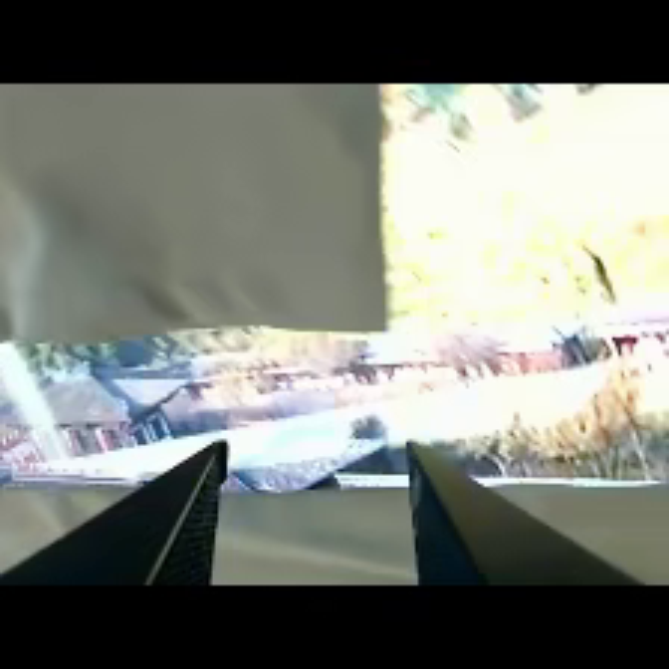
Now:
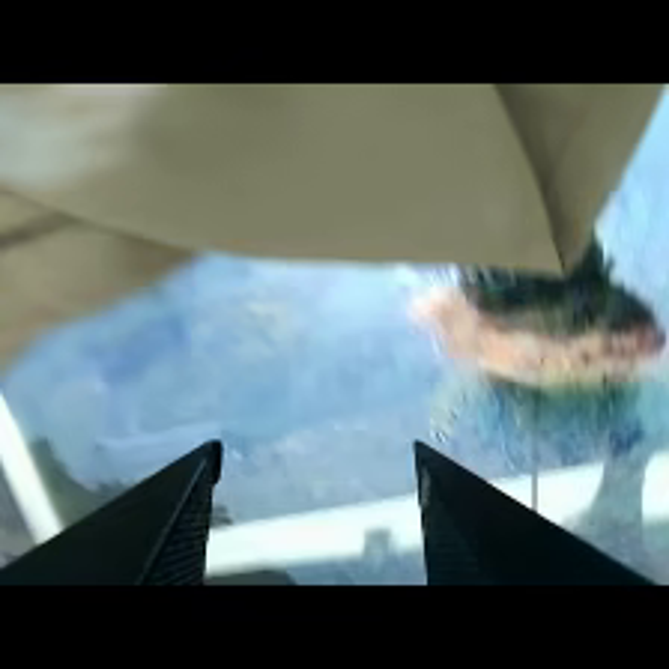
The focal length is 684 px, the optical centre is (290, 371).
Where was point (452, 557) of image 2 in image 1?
on the gripper
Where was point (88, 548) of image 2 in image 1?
on the gripper
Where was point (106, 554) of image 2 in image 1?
on the gripper
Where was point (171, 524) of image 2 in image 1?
on the gripper
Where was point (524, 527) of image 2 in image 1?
on the gripper
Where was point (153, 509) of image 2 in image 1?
on the gripper
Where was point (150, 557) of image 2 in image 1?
on the gripper
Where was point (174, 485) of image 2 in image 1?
on the gripper
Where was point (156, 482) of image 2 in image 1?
on the gripper
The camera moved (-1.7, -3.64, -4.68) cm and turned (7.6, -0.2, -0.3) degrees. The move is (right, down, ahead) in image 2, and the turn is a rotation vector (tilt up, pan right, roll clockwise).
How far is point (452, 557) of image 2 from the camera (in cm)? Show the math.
Same point in image 1: it moves with the camera, so can't triangulate
Estimated depth ≈ 13.6 cm
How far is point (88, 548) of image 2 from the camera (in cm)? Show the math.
Same point in image 1: it moves with the camera, so can't triangulate
Estimated depth ≈ 11.1 cm
